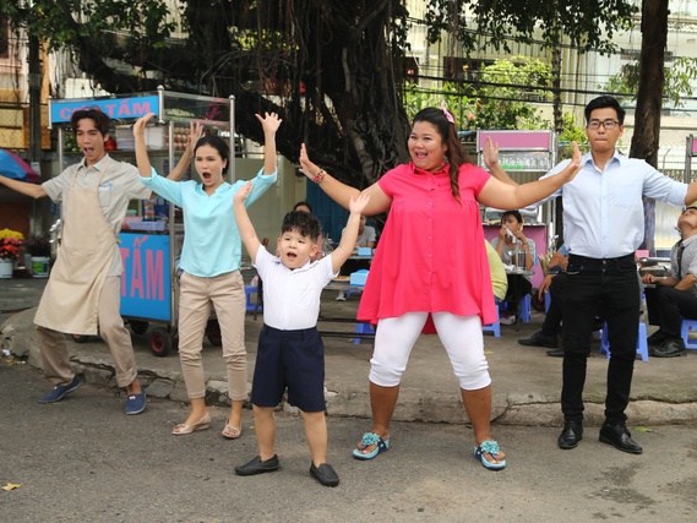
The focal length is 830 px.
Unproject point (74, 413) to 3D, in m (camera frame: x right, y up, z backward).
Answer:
(-1.78, -0.98, -5.39)

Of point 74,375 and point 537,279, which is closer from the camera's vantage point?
point 74,375

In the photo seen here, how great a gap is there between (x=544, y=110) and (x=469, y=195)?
79.3 feet

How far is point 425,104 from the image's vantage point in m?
21.8

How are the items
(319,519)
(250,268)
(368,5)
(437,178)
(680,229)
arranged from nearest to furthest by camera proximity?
(319,519), (437,178), (680,229), (368,5), (250,268)

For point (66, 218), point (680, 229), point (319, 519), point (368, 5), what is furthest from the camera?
point (368, 5)

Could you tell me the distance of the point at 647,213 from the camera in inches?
425

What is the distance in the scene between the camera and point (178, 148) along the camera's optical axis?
7044mm

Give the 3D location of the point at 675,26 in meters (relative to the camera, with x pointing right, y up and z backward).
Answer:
(9.39, 6.75, -23.91)

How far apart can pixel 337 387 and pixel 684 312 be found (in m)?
3.44

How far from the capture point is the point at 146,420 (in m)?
5.23

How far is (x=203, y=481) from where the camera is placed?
13.4ft

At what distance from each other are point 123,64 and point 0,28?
74.2 inches

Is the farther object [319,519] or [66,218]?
[66,218]

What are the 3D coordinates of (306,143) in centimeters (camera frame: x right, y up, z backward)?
(-54, 153, -1082)

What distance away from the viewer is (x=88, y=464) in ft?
14.2

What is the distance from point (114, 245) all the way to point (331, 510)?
2.57 m

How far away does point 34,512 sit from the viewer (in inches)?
144

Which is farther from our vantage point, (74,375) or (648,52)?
(648,52)

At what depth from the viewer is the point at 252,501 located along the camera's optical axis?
12.6 feet

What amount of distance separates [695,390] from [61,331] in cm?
423

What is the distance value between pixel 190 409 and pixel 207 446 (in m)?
0.91

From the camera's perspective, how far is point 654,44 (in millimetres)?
9820
